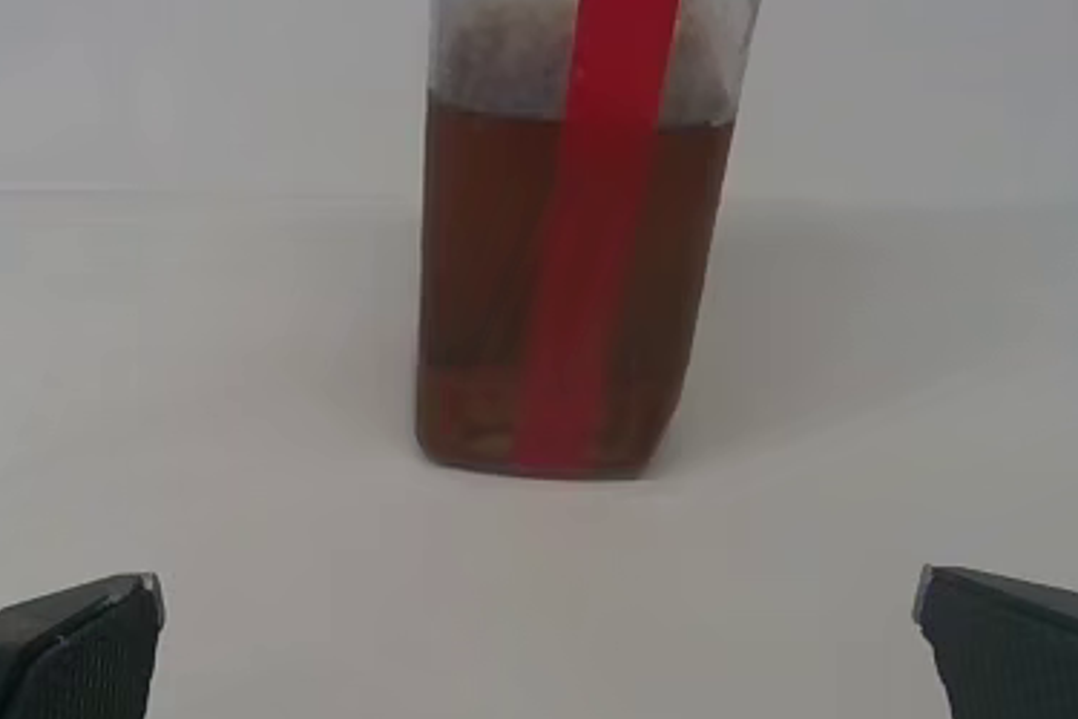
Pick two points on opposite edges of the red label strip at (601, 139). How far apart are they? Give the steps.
Actual span ≈ 1.3 cm
Edges: (561, 134), (655, 147)
Span in pixels = √((655 − 561)² + (147 − 134)²) = 95 px
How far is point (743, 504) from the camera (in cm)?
18.6
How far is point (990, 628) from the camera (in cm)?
9.1
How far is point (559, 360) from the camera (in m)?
0.17
